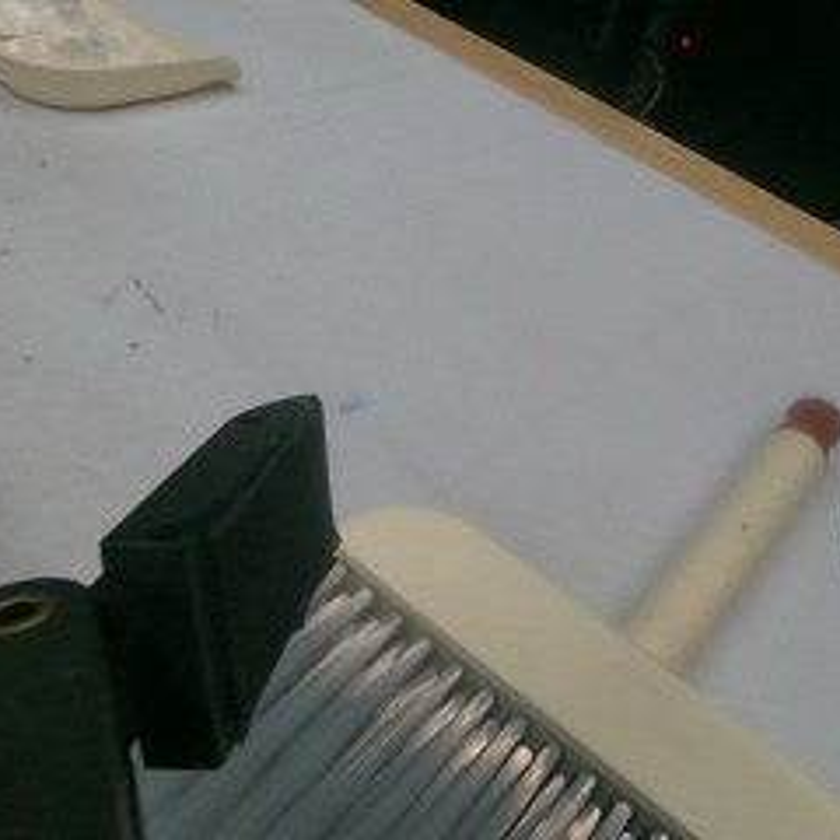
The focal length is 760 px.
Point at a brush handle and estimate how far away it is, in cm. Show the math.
Location: (684, 607)
Endpoints: (715, 511), (768, 551)
Size in the image = sqrt((768 - 715)^2 + (551 - 511)^2) = 66 px
True size: about 2.1 cm
Distance from the camera = focal length * true size / size in the image = 760 * 2.1 / 66 = 24.2 cm
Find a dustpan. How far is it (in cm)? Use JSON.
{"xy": [75, 54], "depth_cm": 34.5}
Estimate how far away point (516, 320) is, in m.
0.311
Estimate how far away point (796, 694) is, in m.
0.217
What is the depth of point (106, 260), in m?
0.277
